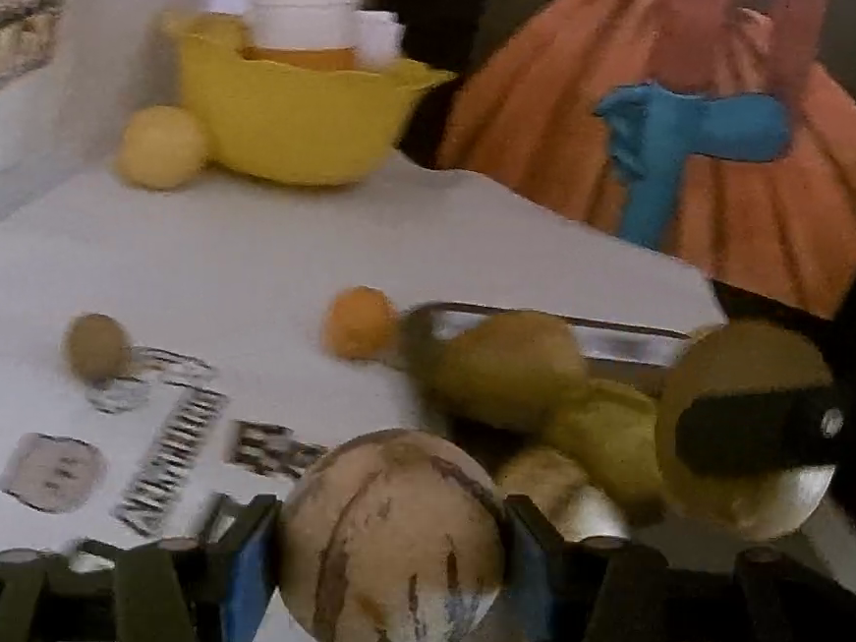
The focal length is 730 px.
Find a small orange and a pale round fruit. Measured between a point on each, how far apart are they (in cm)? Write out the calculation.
Small orange: at (364, 321), depth ≈ 34.4 cm
Pale round fruit: at (391, 553), depth ≈ 12.7 cm
Offset in the image plane ≈ 4.7 cm
Depth offset = 34.4 - 12.7 = 21.7 cm
Total distance = sqrt(offset in the image plane^2 + depth offset^2) = sqrt(4.7^2 + 21.7^2) = 22.2 cm
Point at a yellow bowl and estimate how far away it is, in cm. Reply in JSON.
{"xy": [276, 122], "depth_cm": 47.5}
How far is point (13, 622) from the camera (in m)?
0.07
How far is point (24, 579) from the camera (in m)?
0.09
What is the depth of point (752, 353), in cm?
17.7
